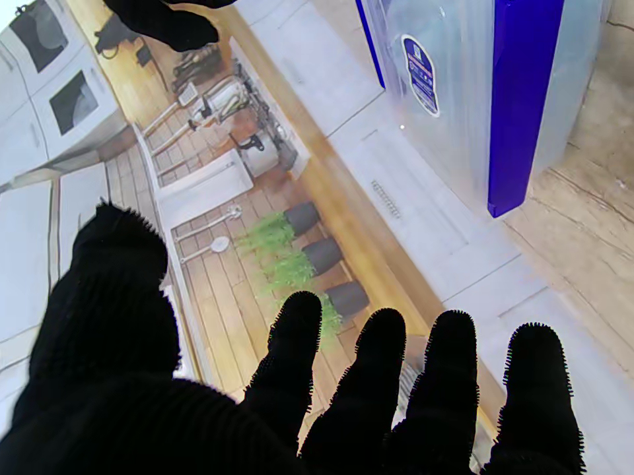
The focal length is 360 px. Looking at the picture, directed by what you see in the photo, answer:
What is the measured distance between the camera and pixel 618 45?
0.17 m

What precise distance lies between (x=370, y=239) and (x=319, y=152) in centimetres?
19.6

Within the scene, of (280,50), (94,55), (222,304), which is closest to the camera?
(222,304)

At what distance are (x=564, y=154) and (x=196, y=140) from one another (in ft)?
2.14

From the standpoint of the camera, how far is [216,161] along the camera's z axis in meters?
0.71

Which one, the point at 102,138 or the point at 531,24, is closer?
the point at 531,24

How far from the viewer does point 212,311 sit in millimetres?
537

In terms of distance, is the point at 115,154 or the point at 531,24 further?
the point at 115,154

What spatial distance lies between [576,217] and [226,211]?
514 millimetres

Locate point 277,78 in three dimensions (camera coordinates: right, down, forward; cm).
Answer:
(-7.7, -31.1, 72.6)

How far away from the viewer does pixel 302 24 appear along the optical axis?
74.7cm

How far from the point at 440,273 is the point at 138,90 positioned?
75.5 cm

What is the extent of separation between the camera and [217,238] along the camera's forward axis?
61.5 centimetres

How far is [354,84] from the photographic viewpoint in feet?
2.16

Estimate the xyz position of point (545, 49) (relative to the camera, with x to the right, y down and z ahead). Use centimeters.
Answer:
(9.8, -8.0, 15.1)

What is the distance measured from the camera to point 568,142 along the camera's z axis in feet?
0.81

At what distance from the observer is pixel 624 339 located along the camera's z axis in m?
0.32

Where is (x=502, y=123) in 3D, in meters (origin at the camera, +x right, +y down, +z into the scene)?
(0.094, -0.057, 0.179)

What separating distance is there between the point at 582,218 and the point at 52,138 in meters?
1.04

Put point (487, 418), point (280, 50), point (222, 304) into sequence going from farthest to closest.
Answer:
point (280, 50), point (222, 304), point (487, 418)

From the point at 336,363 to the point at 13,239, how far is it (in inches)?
27.51

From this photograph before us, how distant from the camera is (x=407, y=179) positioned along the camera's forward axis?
0.56 m

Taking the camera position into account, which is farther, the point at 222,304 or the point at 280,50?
the point at 280,50
